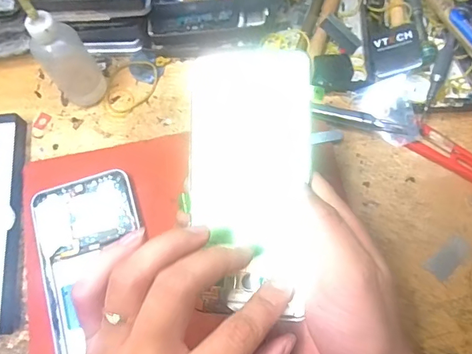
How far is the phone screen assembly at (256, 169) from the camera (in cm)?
25.6
